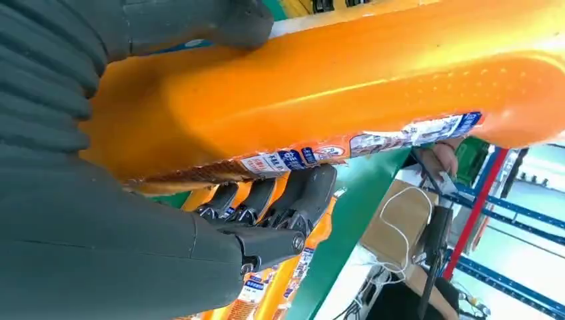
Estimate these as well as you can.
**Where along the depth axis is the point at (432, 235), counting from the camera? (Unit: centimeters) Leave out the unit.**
75.2

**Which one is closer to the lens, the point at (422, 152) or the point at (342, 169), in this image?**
point at (342, 169)

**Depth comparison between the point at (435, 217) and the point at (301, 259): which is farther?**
point at (435, 217)

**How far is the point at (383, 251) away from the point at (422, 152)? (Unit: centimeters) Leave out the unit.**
32.1

